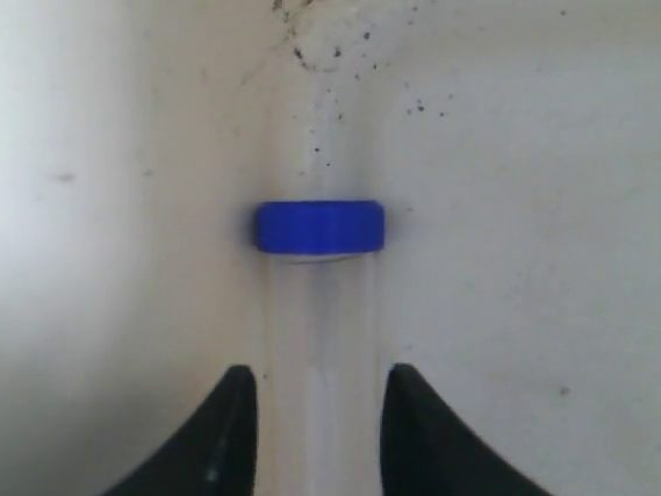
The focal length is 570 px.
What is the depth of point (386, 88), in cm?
13.6
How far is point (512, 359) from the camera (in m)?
0.136
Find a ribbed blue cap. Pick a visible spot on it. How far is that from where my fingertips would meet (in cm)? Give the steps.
Where the fingertips would meet: at (322, 406), depth ≈ 12.0 cm
Ribbed blue cap: at (321, 227), depth ≈ 11.7 cm
Forward = object depth − fingertip depth = 11.7 − 12.0 = -0.3 cm
Right of the fingertips ≈ 0.0 cm
Down from the fingertips ≈ -3.7 cm
Distance = √(forward² + right² + down²) = √((-0.3)² + 0.0² + (-3.7)²) = 3.7 cm
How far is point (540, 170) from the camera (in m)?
0.129
